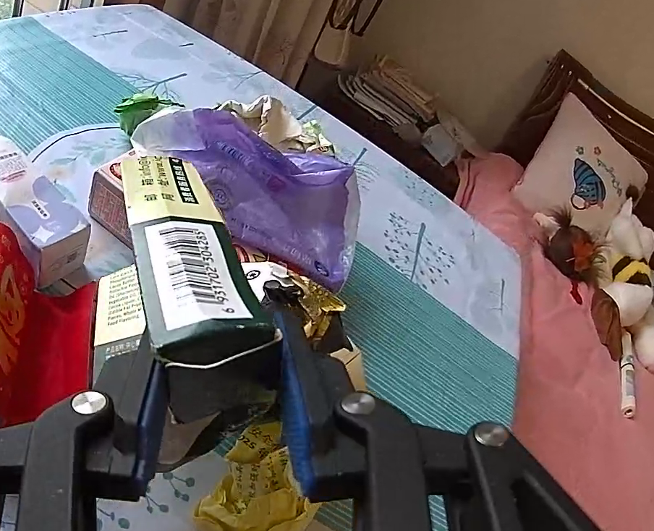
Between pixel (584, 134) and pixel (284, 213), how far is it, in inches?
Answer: ~48.4 in
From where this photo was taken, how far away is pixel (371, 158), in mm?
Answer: ~533 mm
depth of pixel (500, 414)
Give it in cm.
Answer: ~33.3 cm
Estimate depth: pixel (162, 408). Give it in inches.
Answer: ~3.4 in
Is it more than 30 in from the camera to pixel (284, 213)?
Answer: No
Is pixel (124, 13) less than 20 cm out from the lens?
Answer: No
